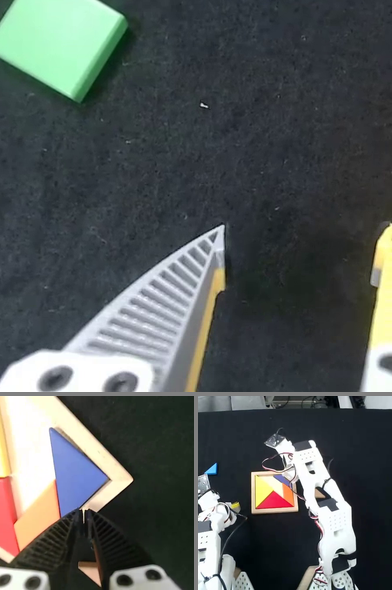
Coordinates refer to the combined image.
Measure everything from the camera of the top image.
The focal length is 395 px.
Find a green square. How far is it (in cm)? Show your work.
Position in the image: (58, 33)
Edges: (11, 6), (105, 63)
Apparent size = sqrt((105 - 11)^2 + (63 - 6)^2) = 110 px
Physical size ≈ 3.8 cm
Distance from the camera = focal length * physical size / apparent size = 395 * 3.8 / 110 = 13.6 cm
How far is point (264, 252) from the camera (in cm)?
15.1
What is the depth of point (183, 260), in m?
0.113
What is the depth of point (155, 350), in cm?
8.1
